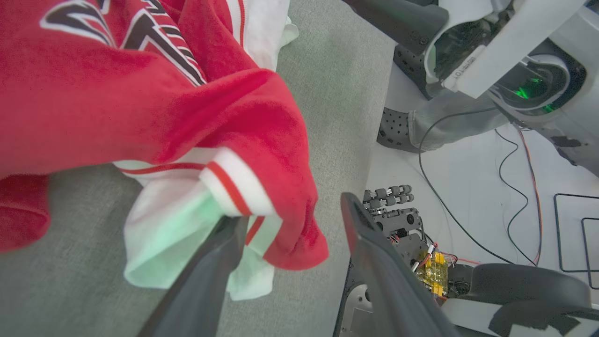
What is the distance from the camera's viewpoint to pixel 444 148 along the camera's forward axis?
0.95 metres

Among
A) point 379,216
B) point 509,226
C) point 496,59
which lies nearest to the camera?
point 496,59

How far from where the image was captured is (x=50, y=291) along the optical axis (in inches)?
4.46

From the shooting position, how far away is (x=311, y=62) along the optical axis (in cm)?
25.1

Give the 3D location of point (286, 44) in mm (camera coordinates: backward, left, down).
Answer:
(-236, 12, -122)

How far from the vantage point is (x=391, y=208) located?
566 millimetres

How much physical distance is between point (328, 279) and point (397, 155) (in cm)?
69.2

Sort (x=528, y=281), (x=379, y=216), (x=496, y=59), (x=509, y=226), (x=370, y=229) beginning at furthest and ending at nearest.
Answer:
(x=509, y=226)
(x=379, y=216)
(x=528, y=281)
(x=496, y=59)
(x=370, y=229)

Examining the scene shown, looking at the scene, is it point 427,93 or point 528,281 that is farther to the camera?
point 427,93

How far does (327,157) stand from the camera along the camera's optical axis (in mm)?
233

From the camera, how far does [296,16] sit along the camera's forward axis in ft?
0.84

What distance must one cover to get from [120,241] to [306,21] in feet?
0.89

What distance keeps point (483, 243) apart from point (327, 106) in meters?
1.09

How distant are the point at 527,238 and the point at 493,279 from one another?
1.28m

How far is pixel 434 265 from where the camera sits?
55.1 cm

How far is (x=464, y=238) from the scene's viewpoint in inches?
34.25

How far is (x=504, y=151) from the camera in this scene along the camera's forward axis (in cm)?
118.1

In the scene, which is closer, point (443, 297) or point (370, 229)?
point (370, 229)

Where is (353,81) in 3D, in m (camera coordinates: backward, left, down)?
(-0.278, -0.067, -0.099)

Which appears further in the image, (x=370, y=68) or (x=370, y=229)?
(x=370, y=68)

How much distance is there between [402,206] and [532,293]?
518 millimetres

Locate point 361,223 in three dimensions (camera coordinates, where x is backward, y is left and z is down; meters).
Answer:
(-0.088, -0.024, 0.023)

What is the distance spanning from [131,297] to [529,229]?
1641 millimetres
